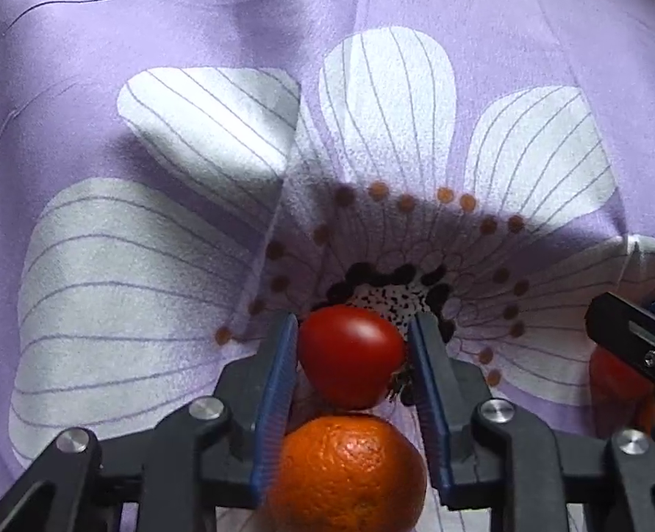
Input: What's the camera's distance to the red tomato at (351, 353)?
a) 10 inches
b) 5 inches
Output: b)
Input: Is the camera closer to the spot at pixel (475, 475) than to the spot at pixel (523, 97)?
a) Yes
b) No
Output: a)
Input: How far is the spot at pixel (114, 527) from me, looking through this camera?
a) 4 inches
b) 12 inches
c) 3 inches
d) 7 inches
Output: c)
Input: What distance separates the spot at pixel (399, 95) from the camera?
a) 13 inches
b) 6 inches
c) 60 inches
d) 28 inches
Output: b)
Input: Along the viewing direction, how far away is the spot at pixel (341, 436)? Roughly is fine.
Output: 4 inches
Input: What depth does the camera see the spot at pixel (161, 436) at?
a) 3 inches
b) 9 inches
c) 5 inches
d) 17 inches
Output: a)
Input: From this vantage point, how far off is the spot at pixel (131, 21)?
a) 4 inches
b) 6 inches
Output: b)
